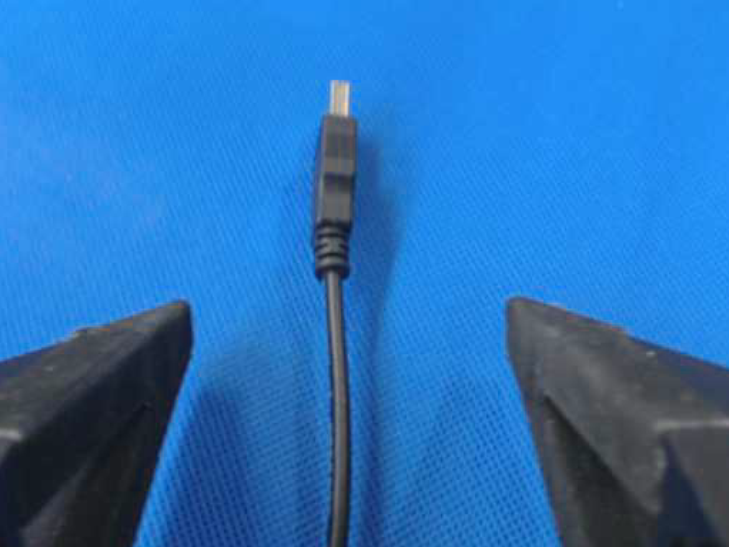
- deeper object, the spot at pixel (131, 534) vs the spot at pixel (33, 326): The spot at pixel (33, 326).
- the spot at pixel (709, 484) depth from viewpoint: 84mm.
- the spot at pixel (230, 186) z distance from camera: 196mm.
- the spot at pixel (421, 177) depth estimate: 198mm.
